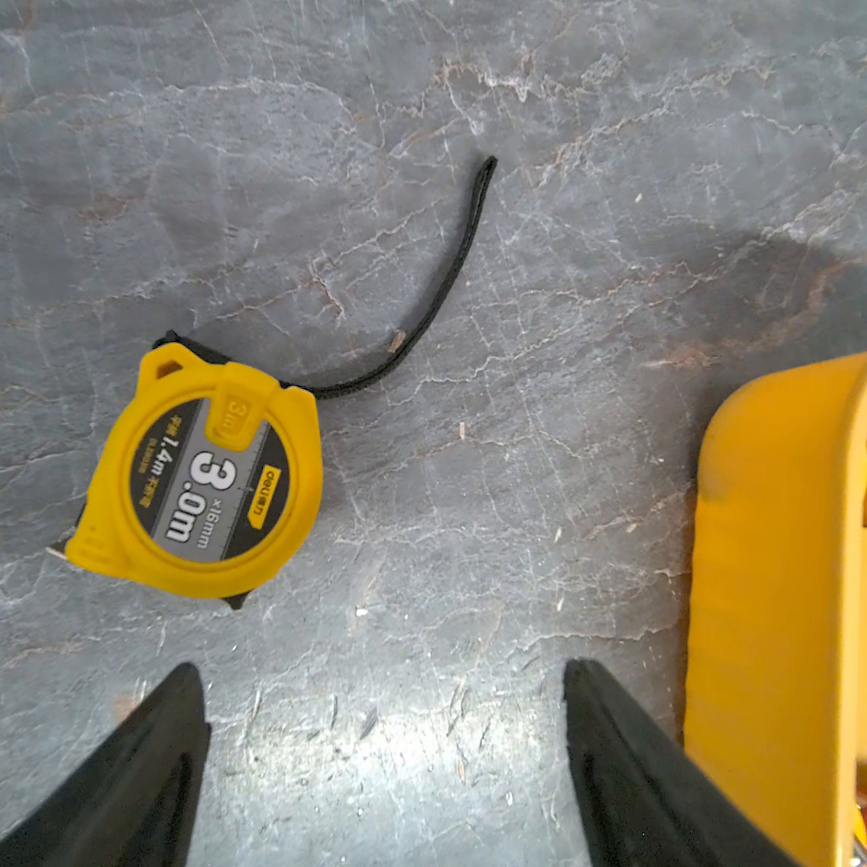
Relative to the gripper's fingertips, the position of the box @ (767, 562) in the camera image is higher.
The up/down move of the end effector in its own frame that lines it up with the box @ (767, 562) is 22 millimeters down.
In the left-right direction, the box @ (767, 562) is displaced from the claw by 126 millimeters to the right.
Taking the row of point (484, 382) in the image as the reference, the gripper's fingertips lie below it.
